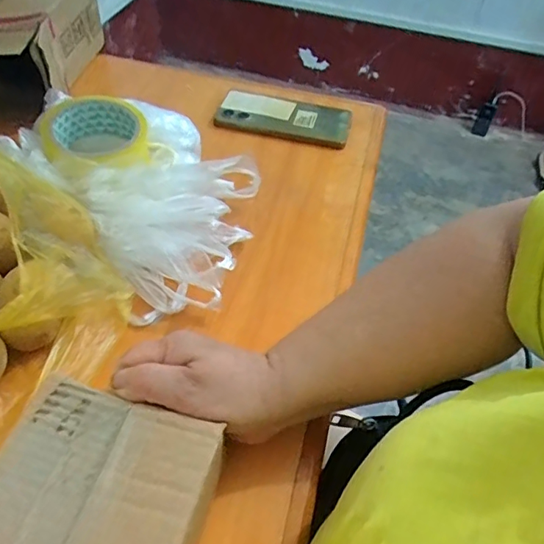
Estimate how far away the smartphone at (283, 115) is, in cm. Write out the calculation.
Edges: (219, 106), (349, 130)
Physical size parallel to the image plane: about 16.6 cm
Size in the image = sqrt((349 - 219)^2 + (130 - 106)^2) = 132 px
Focal length: about 500 px
Depth = focal length * physical size / size in the image = 500 * 16.6 / 132 = 62.9 cm
